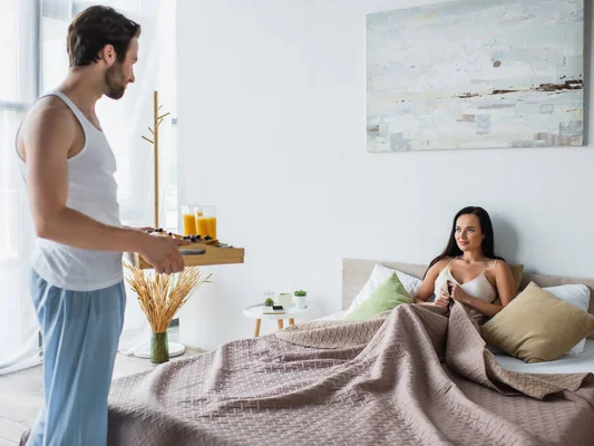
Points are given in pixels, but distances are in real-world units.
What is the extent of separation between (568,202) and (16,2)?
136 inches

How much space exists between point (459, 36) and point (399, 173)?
2.59 feet

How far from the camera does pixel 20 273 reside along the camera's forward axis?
403cm

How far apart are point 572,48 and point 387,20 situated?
1001 mm

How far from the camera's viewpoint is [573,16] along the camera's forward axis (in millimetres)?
2939

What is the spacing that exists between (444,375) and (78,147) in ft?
4.87

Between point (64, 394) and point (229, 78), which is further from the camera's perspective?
point (229, 78)

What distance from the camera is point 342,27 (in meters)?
3.70

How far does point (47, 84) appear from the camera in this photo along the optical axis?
409cm

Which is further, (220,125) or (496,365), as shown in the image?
(220,125)

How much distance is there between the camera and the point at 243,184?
4.16m

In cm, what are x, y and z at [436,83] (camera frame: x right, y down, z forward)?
(74, -75, 333)

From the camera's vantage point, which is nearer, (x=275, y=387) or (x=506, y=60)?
(x=275, y=387)

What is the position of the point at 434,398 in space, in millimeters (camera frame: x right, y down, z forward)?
(475, 608, 2166)

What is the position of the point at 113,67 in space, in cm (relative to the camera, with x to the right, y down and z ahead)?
(-45, -38, 154)

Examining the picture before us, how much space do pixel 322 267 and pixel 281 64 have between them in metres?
1.31

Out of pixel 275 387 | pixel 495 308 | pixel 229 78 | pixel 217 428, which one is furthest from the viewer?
pixel 229 78

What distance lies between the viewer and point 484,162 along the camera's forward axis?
325 cm

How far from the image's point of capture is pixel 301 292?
12.2 ft

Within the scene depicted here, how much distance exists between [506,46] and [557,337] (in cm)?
145

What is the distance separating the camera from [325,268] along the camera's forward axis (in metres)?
3.86

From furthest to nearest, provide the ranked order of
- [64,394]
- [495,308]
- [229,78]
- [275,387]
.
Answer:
[229,78], [495,308], [275,387], [64,394]

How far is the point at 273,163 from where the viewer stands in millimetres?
4019
